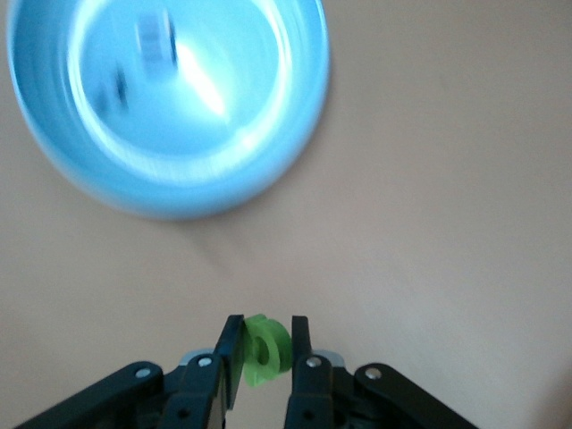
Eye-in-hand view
- Please report the distance between the lens and the spot at (466, 393). Answer in meters. A rough figure will do.
- The spot at (466, 393) is at a depth of 0.25 m.
- Can you tell if the green letter at (265, 350) is more than 0.06 m away from the camera? Reply YES or NO.
- YES
- Based on this photo, what's the distance between the spot at (415, 47) and the green letter at (265, 350)? Answer in meters. A rough figure will do.
- The spot at (415, 47) and the green letter at (265, 350) sit about 0.22 m from each other.
- What distance is there between the spot at (54, 403) and the spot at (413, 165)? Answer in meters. A rough figure will do.
- The actual distance between the spot at (54, 403) and the spot at (413, 165) is close to 0.31 m.
- distance from the spot at (516, 209) to the spot at (466, 393)? Answer in meters. A rough figure will do.
- The segment joining the spot at (516, 209) and the spot at (466, 393) has a length of 0.14 m.
- Depth estimate for the spot at (516, 209), please. Answer in meters. A rough figure will do.
- The distance from the camera to the spot at (516, 209) comes out to 0.25 m.
- What is the Euclidean distance between the spot at (175, 76) and the spot at (456, 166)? Answer in meters. A rough figure will do.
- The distance separating the spot at (175, 76) and the spot at (456, 166) is roughly 0.20 m.
- For this image, determine the depth of the spot at (415, 47). Answer in meters. A rough figure will do.
- From the lens, the spot at (415, 47) is about 0.24 m away.
